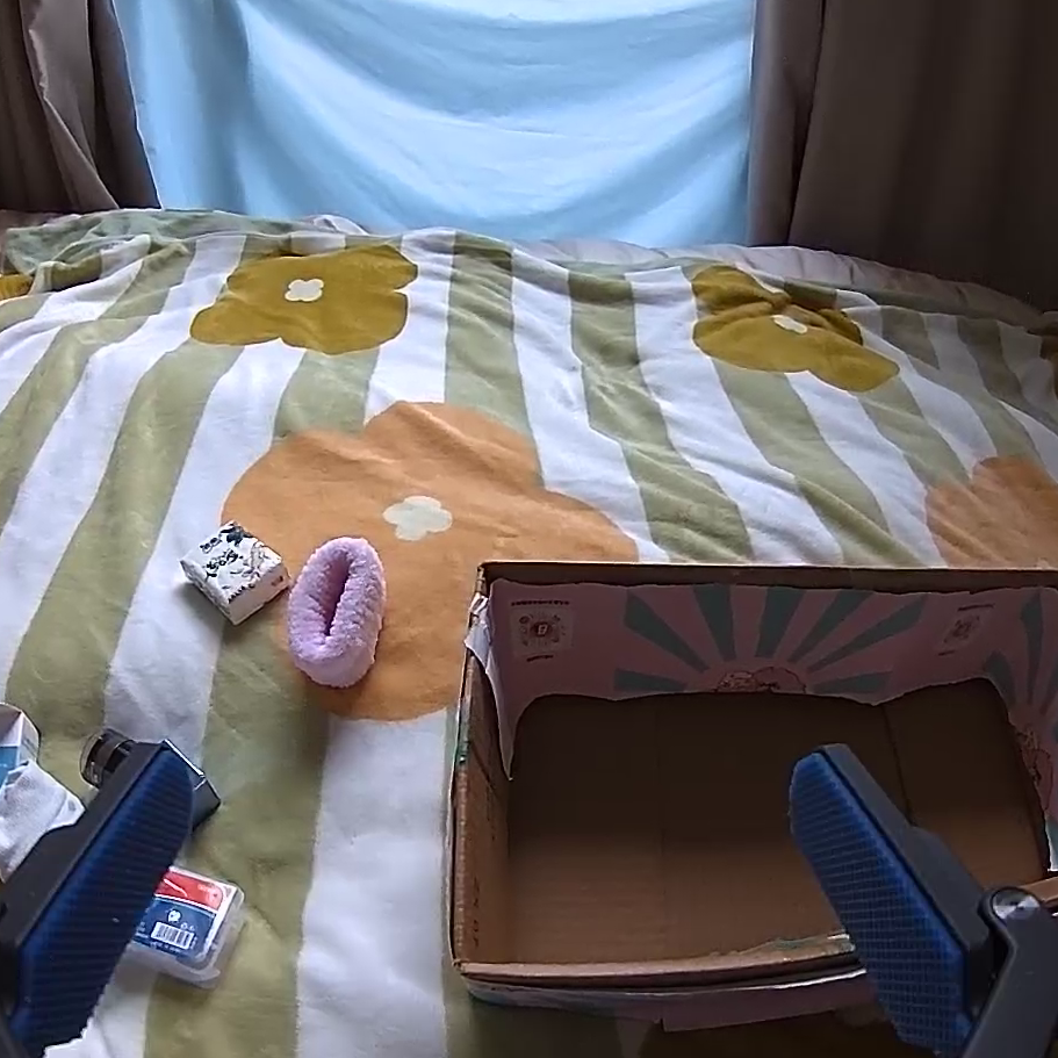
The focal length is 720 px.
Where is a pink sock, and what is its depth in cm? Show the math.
Position in the image: (335, 610)
Opposite edges: (327, 685), (343, 537)
Span in the image = √((343 - 327)² + (685 - 537)²) = 149 px
Real span ≈ 8.2 cm
Distance from the camera = focal length · real span / span in the image = 720 · 8.2 / 149 = 39.6 cm
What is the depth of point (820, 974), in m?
0.18
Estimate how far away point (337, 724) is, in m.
0.38
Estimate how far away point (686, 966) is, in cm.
19.1
